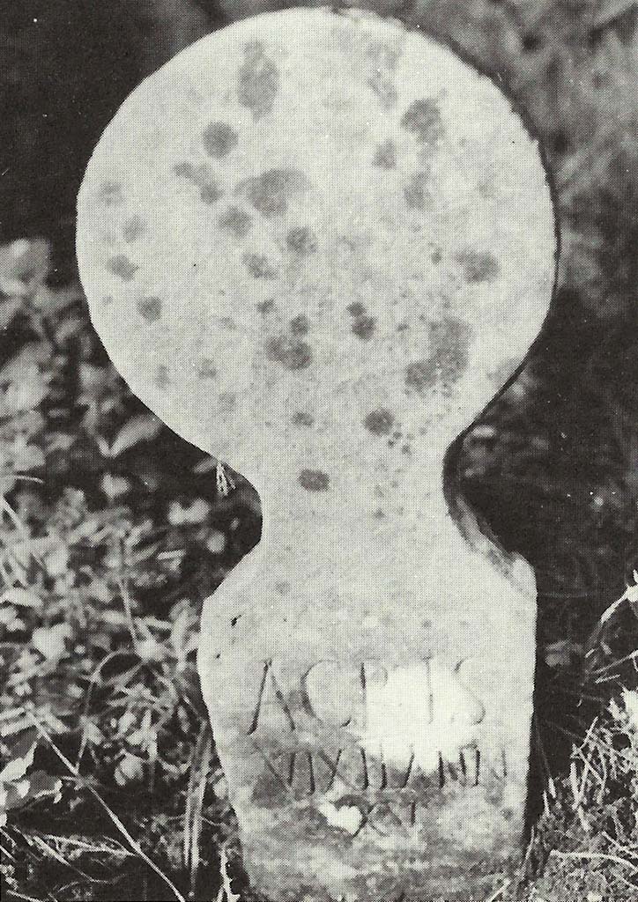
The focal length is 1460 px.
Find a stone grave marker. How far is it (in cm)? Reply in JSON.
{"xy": [343, 413], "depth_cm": 91.6}
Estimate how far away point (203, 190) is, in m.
0.865
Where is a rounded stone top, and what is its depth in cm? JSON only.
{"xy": [315, 243], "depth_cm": 87.0}
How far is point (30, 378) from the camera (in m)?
1.190
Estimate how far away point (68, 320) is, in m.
1.224
